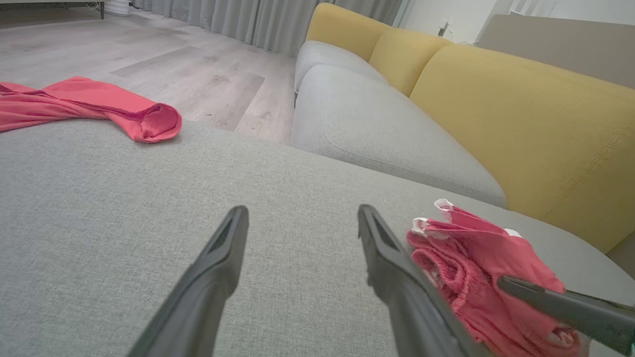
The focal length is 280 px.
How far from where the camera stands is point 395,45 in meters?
2.105

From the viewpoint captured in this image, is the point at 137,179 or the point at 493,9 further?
the point at 493,9

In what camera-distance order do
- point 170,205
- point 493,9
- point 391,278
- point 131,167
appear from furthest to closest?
point 493,9
point 131,167
point 170,205
point 391,278

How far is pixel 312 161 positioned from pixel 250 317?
0.944ft

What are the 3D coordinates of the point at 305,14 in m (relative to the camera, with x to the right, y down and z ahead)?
(-0.143, -1.900, 3.287)

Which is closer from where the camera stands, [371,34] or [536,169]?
[536,169]

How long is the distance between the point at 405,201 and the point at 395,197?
17mm

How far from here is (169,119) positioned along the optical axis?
1.231 ft

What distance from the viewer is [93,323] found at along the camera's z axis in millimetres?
163

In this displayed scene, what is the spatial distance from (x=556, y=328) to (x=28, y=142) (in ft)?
1.766

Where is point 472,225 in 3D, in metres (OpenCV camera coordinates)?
(0.152, 0.047, 0.279)

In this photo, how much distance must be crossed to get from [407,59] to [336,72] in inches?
28.32

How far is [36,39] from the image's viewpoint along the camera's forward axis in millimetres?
1453

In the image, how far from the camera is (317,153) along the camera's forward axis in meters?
0.689

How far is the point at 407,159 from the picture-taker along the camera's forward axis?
0.702m

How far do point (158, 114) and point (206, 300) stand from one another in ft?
1.249

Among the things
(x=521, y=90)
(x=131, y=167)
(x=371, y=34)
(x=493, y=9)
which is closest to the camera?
(x=131, y=167)

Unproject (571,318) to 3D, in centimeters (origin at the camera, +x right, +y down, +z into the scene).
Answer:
(17.1, 9.4, 18.4)

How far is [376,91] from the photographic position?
125.9cm

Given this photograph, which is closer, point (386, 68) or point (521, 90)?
point (521, 90)

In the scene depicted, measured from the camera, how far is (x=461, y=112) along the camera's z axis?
1152 mm

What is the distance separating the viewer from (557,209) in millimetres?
710

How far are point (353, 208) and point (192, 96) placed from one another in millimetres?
1402
